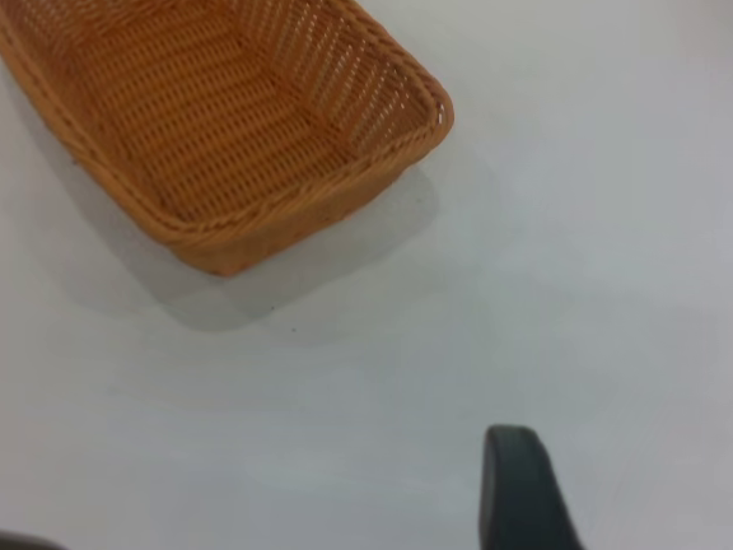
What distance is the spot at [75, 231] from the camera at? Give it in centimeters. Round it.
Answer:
50
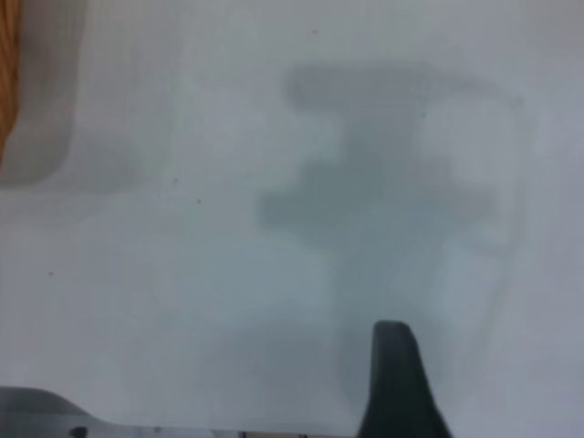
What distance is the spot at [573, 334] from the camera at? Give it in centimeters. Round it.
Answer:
40
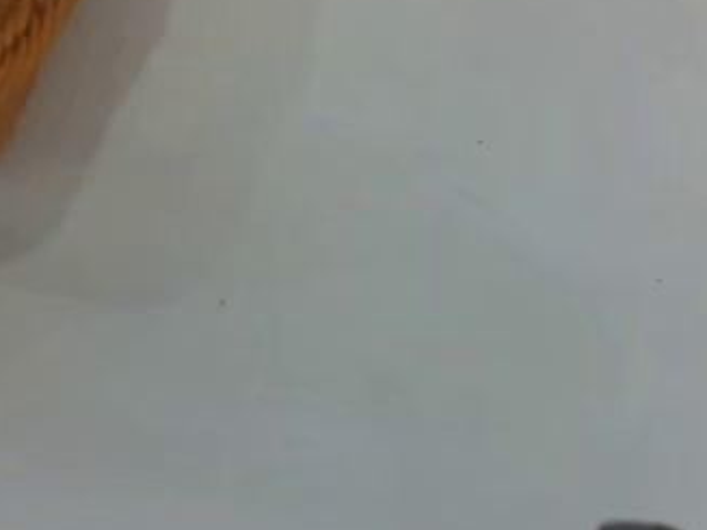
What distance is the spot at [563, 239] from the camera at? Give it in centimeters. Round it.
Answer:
52
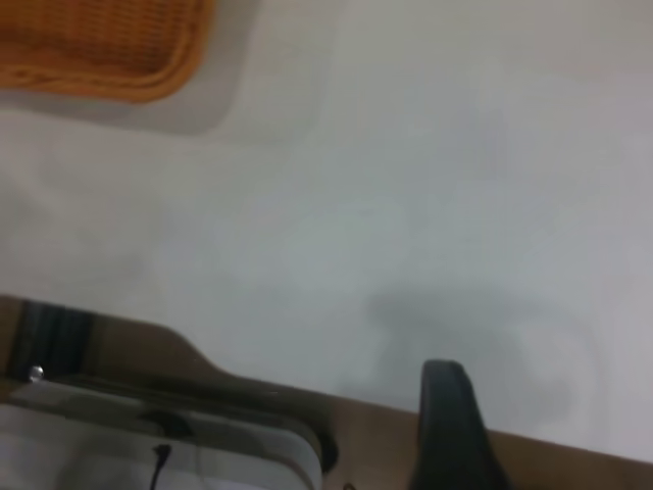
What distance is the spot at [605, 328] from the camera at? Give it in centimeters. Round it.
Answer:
44
